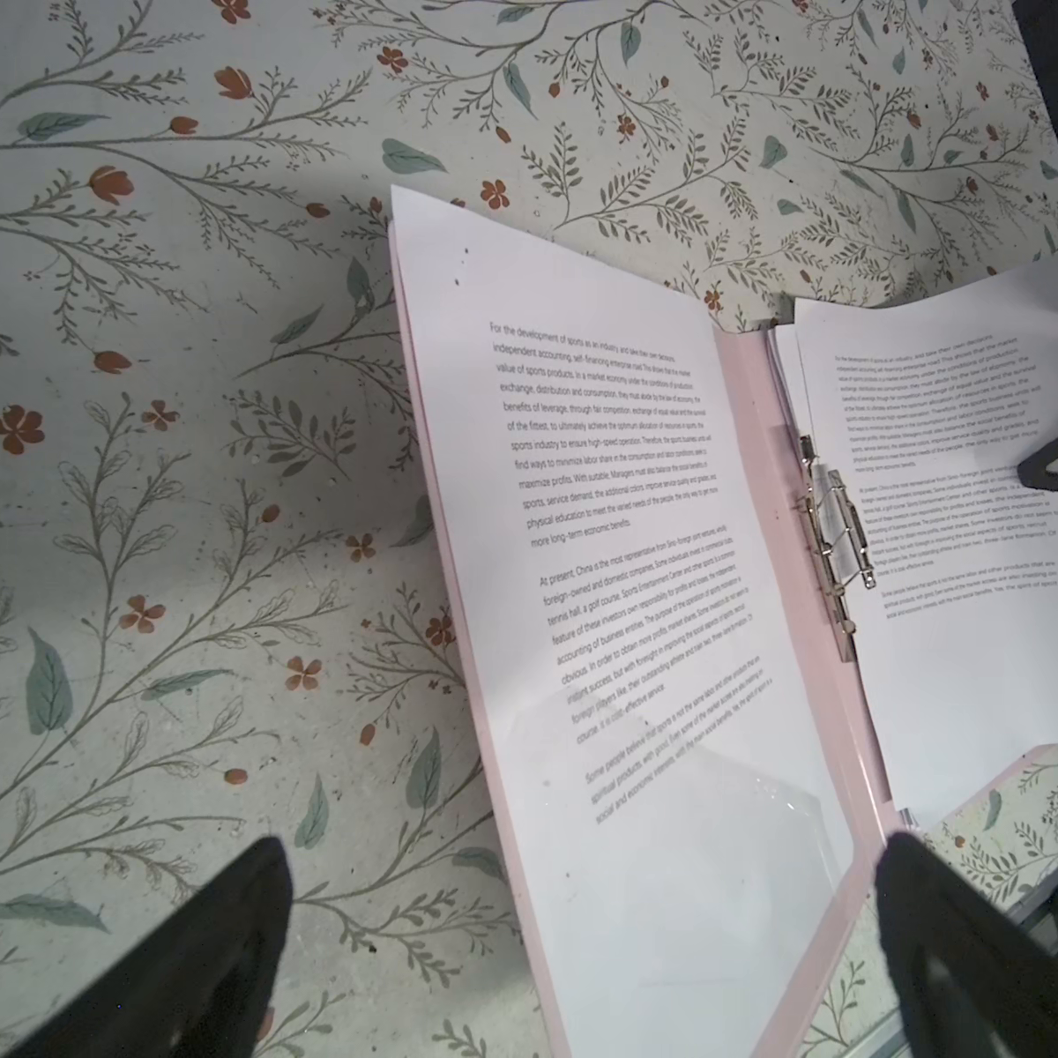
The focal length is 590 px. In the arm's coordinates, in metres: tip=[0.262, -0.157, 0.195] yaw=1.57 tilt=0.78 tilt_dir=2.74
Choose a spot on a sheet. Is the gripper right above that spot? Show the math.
Sheet: at (1007, 663)
Going straight down, the gripper lands at: (419, 754)
Gap right in the picture ≈ 0.399 m
Gap up in the picture ≈ 0.041 m
Picture right, in the arm's axes = (cos(yaw), sin(yaw)) = (cos(1.57), sin(1.57)) = (0.001, 1.000)
Picture up, in the arm's axes = (-sin(yaw), cos(yaw)) = (-1.000, 0.001)
Move = gap right × picture right + gap up × picture up = 0.399 × (0.001, 1.000) + 0.041 × (-1.000, 0.001) = (-0.041, 0.399) m
Target = tip + move = (0.262, -0.157) + (-0.041, 0.399) = (0.221, 0.242) m
Length of the move = √((-0.041)² + 0.399²) = 0.401 m
Lined up (within 0.02 m)? 0.401 ≥ 0.02, so no
